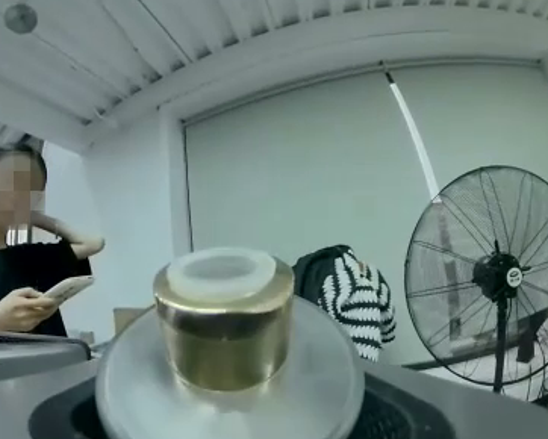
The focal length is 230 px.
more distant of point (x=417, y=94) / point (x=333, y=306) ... Point (x=417, y=94)
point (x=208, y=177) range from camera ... 1.70 m
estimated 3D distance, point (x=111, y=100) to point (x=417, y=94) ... 2.53 m
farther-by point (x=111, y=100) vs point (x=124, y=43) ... 0.46 m
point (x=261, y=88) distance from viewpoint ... 1.70 m
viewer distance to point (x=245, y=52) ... 1.51 m
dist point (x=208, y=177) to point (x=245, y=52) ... 1.00 m
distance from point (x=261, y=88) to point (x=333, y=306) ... 1.66 m
